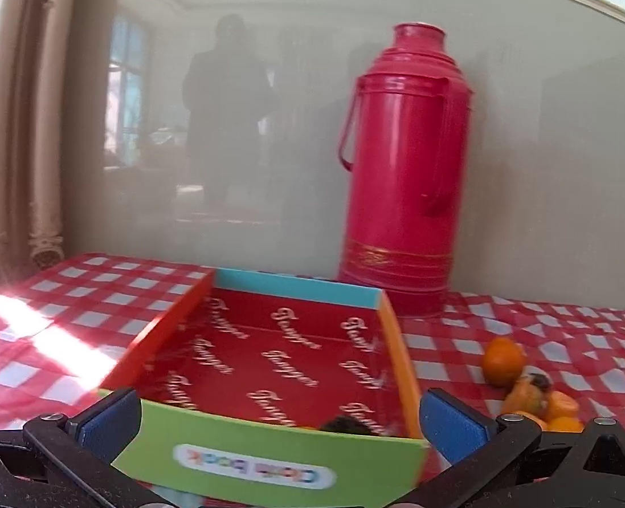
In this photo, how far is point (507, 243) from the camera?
0.639 metres

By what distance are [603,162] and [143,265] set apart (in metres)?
0.770

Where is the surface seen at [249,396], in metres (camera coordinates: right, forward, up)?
(-0.046, 0.299, -0.105)

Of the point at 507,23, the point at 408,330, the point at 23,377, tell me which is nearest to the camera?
the point at 23,377

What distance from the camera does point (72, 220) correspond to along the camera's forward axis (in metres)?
0.665

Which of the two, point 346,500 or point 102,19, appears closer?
point 346,500

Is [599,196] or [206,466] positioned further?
[599,196]

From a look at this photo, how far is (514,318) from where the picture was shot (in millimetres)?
524

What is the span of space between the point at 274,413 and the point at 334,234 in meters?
0.398

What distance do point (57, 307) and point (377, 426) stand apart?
13.93 inches

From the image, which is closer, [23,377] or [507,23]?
[23,377]

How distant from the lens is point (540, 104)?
0.590m

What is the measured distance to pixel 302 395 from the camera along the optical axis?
1.012ft

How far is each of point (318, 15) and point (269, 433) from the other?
1.991ft

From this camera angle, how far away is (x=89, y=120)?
630 millimetres

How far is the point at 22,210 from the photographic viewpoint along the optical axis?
1.889 ft

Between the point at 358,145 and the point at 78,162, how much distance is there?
1.560ft

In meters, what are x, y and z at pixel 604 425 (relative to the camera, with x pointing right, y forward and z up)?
(0.074, 0.081, -0.040)

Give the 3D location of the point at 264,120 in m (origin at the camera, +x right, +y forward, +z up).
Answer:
(-0.070, 0.622, 0.204)

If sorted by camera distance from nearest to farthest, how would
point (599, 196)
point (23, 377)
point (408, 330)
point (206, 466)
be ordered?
1. point (206, 466)
2. point (23, 377)
3. point (408, 330)
4. point (599, 196)

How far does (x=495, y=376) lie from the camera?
34.3 cm

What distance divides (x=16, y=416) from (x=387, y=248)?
1.368ft

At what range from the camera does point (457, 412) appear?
0.113m
